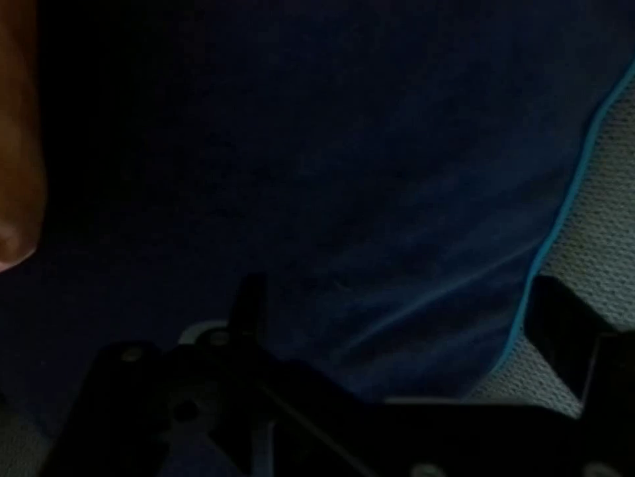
Please determine how far apart point (229, 140) and point (333, 442) are. (in centimetres) -> around 13.8 cm
Please determine how far apart point (421, 240) and point (503, 40) are. (in centimetres) -> around 7.4 cm
Please determine how far apart point (235, 20) and point (546, 401) are. (in centimetres) -> around 21.7 cm
Which object has the greater depth, point (333, 442) or point (415, 134)? -> point (415, 134)
Depth of point (546, 401) from the viewer in centimetres? -> around 23.3 cm
